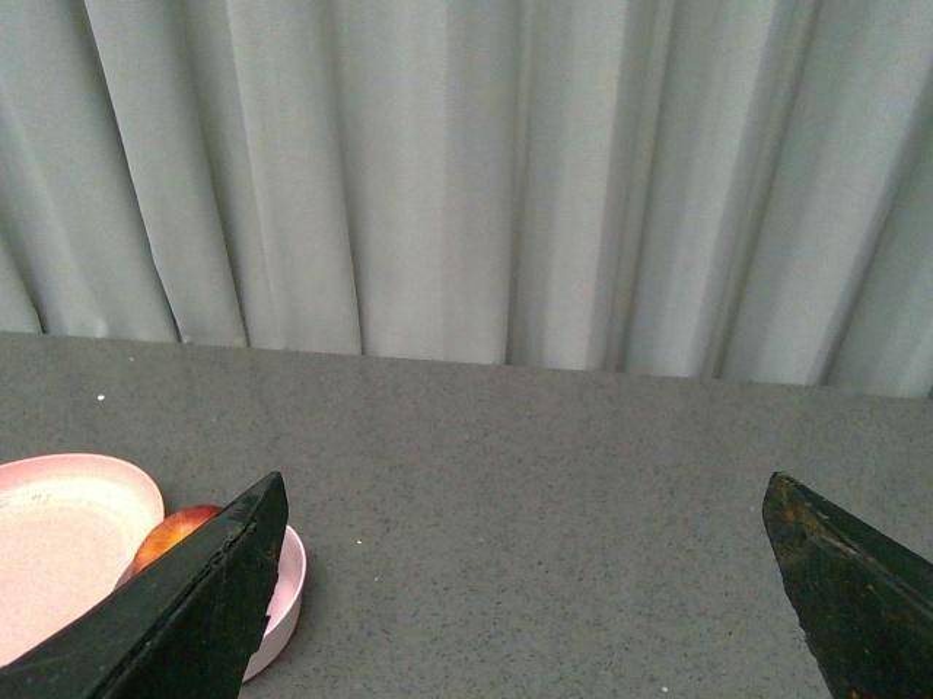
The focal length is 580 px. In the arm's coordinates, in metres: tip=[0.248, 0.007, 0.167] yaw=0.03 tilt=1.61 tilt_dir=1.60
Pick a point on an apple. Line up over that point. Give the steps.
Apple: at (156, 538)
Going straight down, the gripper lands: below the image
Offset right in the image: about -0.200 m
Offset up in the image: about 0.180 m
Image right, in the arm's axes = (cos(yaw), sin(yaw)) = (cos(0.03), sin(0.03)) = (1.000, 0.030)
Image up, in the arm's axes = (-sin(yaw), cos(yaw)) = (-0.030, 1.000)
Move = offset right * image right + offset up * image up = -0.200 * (1.000, 0.030) + 0.180 * (-0.030, 1.000) = (-0.205, 0.174) m
Goal = tip + move = (0.248, 0.007) + (-0.205, 0.174) = (0.043, 0.181) m
Length of the move = sqrt((-0.205)^2 + 0.174^2) = 0.269 m
Lined up before moving (within 0.02 m)? 0.269 >= 0.02, so no
